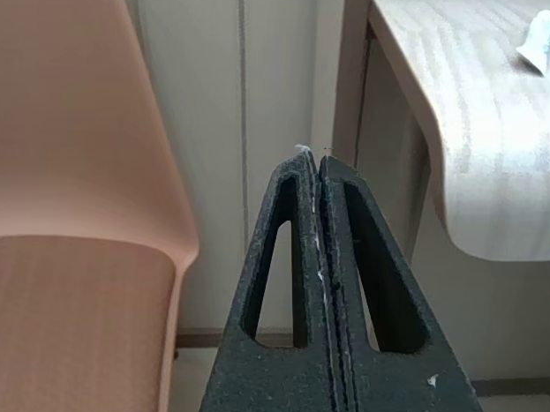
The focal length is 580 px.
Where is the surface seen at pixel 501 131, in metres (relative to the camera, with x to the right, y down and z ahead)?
(0.095, -0.031, 0.241)

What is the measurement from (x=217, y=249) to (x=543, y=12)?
0.553 meters

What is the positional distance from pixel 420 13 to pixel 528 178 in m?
0.138

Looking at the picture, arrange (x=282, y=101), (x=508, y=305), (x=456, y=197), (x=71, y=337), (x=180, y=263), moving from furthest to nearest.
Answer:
(x=508, y=305) > (x=282, y=101) > (x=180, y=263) > (x=71, y=337) > (x=456, y=197)

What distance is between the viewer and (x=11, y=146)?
54.5cm

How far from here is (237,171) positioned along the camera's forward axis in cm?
70.8

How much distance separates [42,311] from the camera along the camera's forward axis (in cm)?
46.5

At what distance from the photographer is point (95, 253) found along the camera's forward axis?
53.5 cm

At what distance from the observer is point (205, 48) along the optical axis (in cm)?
60.3

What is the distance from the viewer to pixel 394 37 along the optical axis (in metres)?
0.304

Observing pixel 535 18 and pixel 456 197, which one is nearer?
pixel 456 197

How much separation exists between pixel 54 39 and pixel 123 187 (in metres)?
0.148

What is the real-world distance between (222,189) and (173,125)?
0.107 metres

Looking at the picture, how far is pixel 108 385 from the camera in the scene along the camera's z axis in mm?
408

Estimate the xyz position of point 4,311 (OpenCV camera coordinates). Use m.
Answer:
(-0.222, 0.087, 0.466)

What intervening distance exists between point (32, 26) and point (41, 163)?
5.18 inches

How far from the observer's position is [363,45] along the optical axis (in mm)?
377

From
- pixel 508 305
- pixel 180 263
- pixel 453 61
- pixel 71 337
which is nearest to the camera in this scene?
pixel 453 61

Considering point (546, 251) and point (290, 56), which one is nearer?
point (546, 251)

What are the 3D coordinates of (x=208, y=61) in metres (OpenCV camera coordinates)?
(-0.072, -0.157, 0.612)

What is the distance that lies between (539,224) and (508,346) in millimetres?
657

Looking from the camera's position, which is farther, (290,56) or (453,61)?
(290,56)

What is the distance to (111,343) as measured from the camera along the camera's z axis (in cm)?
43.8
